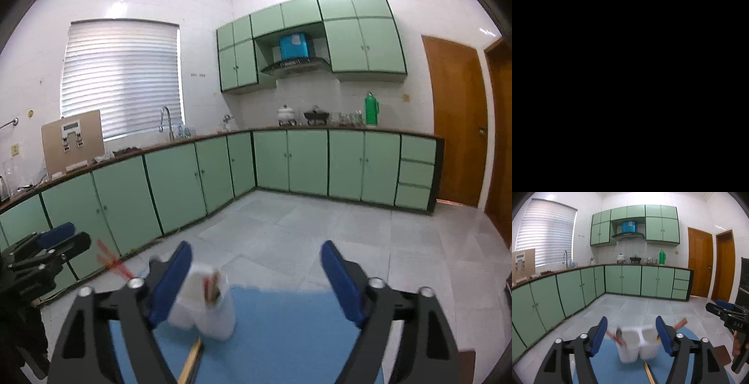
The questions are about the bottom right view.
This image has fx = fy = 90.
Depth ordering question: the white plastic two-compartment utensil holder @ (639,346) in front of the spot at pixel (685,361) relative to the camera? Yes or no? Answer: no
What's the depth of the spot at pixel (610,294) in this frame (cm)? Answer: 236.4
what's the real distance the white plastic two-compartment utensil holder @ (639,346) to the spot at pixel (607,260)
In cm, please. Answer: 281.9
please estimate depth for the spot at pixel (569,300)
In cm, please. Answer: 123.9
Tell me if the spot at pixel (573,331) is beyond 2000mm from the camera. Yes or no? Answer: no
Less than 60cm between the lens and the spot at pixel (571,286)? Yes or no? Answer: no
